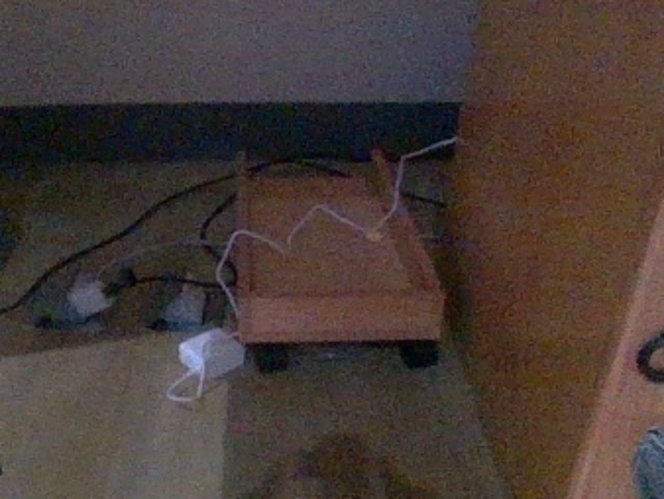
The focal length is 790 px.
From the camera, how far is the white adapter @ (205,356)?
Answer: 37.8 inches.
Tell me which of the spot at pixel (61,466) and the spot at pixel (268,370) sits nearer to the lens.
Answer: The spot at pixel (61,466).
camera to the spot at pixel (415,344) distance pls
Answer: 40.1 inches.
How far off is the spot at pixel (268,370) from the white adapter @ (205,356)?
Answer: 3.2 inches.
